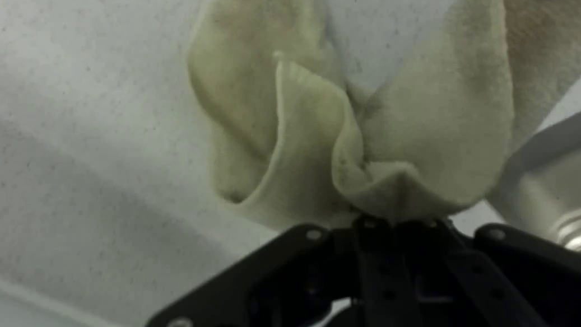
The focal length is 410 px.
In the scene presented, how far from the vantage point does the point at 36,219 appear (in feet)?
0.891

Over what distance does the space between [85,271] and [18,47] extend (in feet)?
0.486

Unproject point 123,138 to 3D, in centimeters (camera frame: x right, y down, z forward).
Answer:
(-12.1, -1.8, 30.0)

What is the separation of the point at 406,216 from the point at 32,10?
0.235 m

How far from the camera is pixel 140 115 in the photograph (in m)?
0.285

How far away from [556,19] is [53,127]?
1.008 ft

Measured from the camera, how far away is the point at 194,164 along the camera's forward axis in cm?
31.4

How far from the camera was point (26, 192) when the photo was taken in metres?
0.276

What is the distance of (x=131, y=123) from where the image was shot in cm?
29.0

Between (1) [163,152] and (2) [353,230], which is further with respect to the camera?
(1) [163,152]

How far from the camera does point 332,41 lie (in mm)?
227

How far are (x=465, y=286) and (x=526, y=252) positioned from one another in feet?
0.102

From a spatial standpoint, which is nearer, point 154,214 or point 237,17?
point 237,17

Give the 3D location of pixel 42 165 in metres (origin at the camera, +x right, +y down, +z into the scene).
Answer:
(-0.175, 0.001, 0.293)

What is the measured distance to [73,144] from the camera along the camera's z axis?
305mm

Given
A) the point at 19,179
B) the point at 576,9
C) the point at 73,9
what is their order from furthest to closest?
the point at 19,179
the point at 73,9
the point at 576,9

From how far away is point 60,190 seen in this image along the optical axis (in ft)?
0.965
